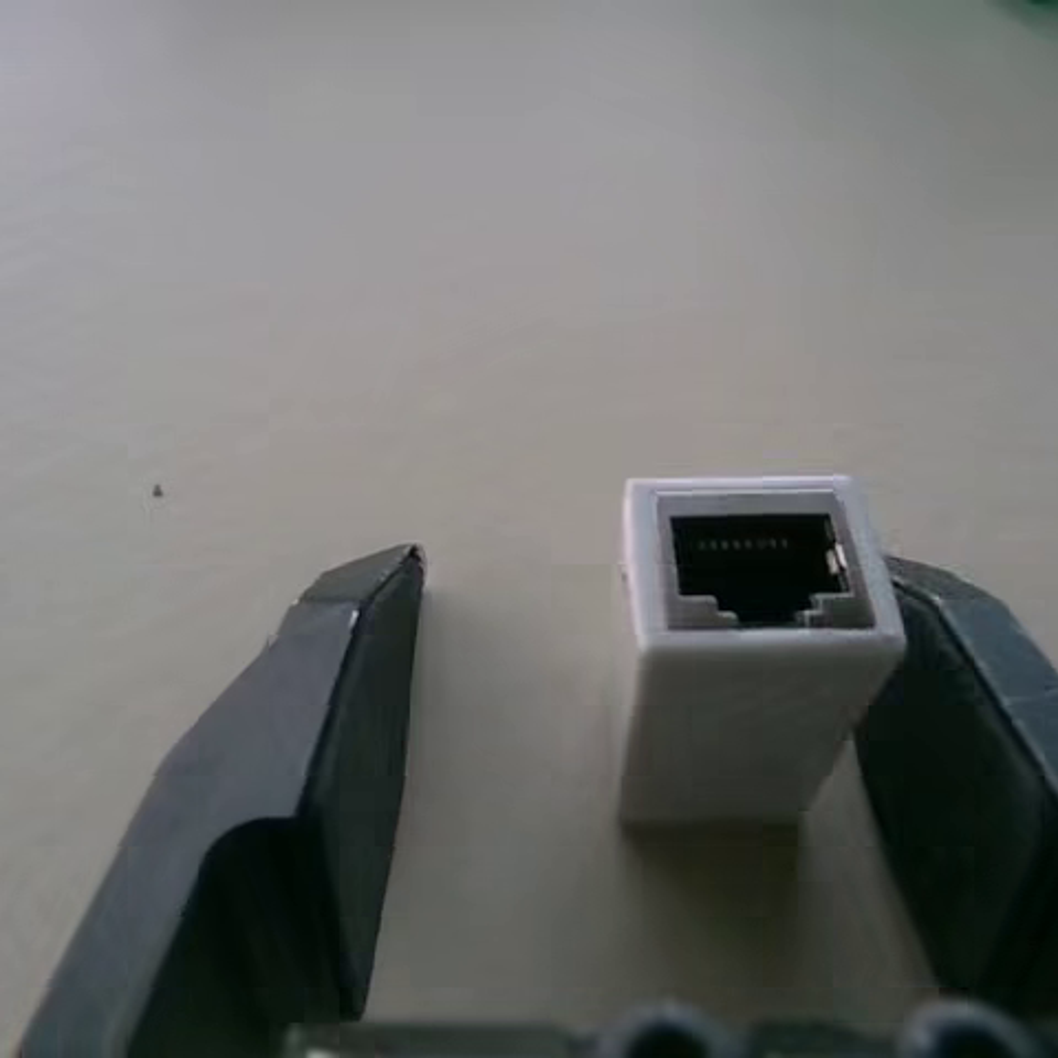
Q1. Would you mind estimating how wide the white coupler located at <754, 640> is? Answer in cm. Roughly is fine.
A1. Around 2 centimetres across.

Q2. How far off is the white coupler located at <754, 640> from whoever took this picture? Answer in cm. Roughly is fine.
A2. About 7 centimetres.

